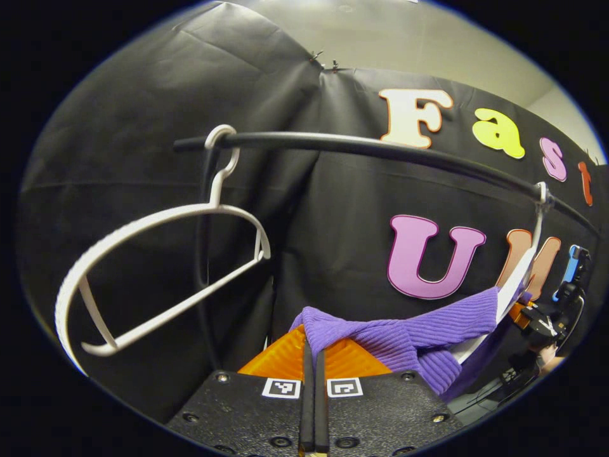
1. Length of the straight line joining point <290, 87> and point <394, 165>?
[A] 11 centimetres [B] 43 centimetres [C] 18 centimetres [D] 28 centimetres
[B] 43 centimetres
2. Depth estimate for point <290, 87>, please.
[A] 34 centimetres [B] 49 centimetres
[B] 49 centimetres
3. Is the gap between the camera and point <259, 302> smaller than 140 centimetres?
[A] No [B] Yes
[B] Yes
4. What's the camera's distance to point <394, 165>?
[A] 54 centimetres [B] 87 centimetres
[A] 54 centimetres
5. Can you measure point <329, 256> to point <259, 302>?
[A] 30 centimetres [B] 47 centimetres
[A] 30 centimetres
